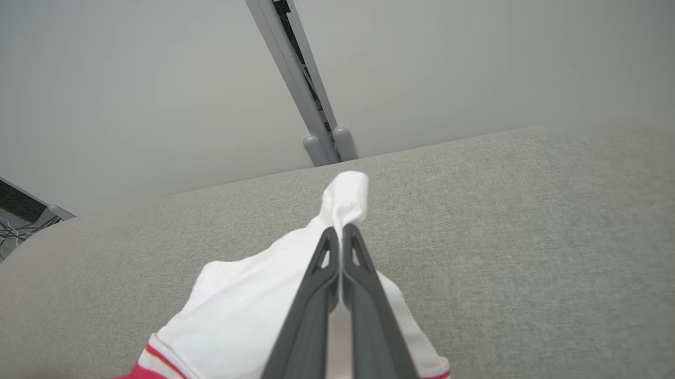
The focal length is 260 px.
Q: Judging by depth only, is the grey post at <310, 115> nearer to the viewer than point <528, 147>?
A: no
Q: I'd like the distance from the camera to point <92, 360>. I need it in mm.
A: Point <92, 360> sits about 241 mm away.
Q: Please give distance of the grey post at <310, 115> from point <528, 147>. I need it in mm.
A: Roughly 407 mm in a straight line.
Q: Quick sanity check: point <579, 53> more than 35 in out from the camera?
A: no
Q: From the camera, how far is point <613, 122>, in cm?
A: 24.2 cm from the camera.
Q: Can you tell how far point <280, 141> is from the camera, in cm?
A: Approximately 60.1 cm.
